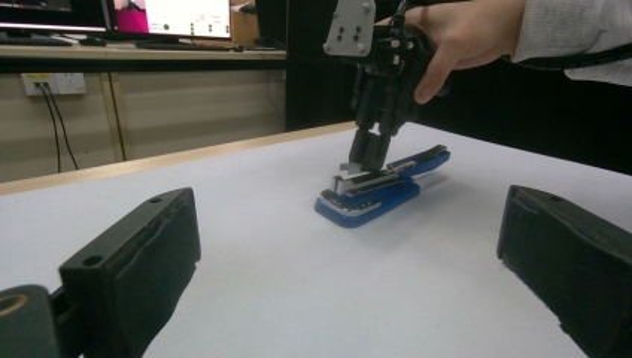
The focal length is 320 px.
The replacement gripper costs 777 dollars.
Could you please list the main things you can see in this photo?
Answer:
Blue stapler, black grippers, hand, monitors, wall outlet
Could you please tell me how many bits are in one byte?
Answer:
Eight bits
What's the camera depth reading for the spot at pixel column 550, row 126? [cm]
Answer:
69.6
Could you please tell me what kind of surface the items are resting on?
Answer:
They are resting on a white tabletop with a wood-coloured edge.
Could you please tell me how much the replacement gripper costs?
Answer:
777 dollars
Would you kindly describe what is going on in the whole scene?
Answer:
A person's hand is guiding a black mechanical gripper over an open blue stapler on a white tabletop. The dark jaws of the camera's own gripper show at the left and right edges. Behind the table are computer screens on a desk and a wall outlet with cables plugged in.
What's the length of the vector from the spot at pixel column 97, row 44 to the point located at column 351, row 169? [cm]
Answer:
139.9
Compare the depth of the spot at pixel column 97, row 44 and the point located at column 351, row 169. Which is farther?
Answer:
spot at pixel column 97, row 44
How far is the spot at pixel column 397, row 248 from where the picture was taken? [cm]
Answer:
29.2
